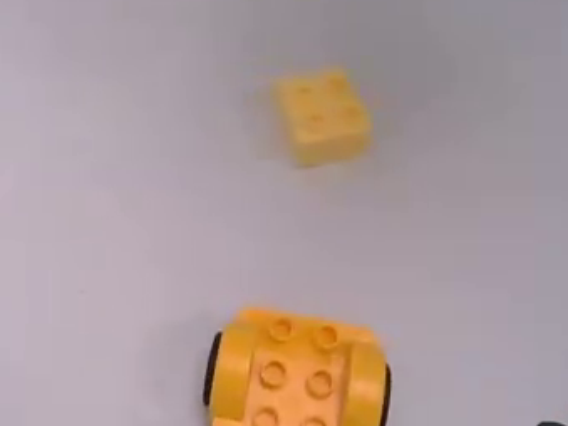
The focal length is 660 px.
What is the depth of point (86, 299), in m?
0.262
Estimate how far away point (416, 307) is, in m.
0.256
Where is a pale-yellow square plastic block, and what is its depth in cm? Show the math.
Pixel: (325, 114)
Edge pixels: (316, 74), (334, 160)
Span in the image = sqrt((334 - 316)^2 + (160 - 74)^2) = 88 px
Real span: about 4.0 cm
Distance from the camera = focal length * real span / span in the image = 660 * 4.0 / 88 = 30.0 cm
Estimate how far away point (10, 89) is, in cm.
32.1
